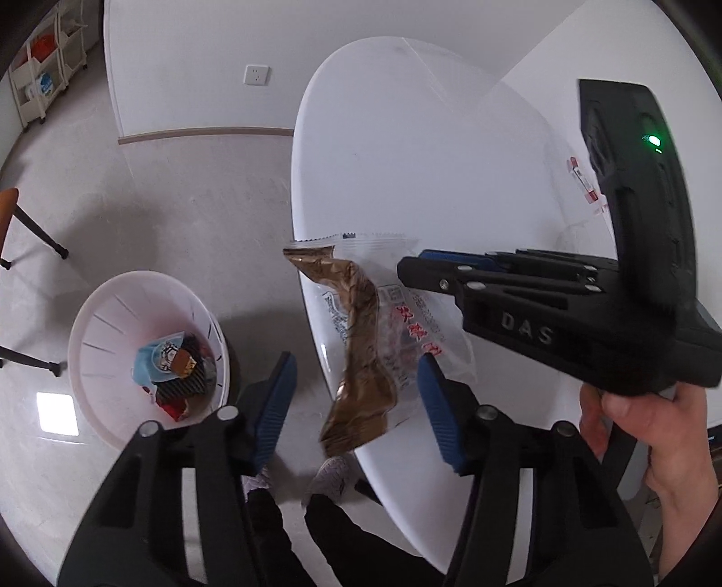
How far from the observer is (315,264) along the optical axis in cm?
12.9

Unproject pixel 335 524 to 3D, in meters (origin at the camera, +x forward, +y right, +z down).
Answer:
(0.517, -0.052, 0.573)

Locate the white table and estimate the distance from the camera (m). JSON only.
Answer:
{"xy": [406, 148], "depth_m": 0.230}

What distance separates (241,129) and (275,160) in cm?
24.5

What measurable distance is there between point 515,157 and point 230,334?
877 millimetres

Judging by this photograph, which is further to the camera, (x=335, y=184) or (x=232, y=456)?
(x=335, y=184)

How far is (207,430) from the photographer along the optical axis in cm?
6.6

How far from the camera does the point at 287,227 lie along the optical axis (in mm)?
1010

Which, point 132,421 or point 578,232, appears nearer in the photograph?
point 132,421

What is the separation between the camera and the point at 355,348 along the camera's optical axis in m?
0.120

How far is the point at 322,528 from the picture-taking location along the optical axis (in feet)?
1.633

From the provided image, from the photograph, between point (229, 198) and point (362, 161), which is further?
point (229, 198)

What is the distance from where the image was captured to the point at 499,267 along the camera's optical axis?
0.431ft

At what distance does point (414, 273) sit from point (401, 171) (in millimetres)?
115

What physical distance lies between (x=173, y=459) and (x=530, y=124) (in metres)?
0.831

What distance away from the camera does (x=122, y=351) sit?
36.6 cm

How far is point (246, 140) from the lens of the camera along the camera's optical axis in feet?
3.471

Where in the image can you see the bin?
(113, 311)

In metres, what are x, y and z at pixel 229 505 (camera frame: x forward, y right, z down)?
(0.044, -0.028, 0.047)
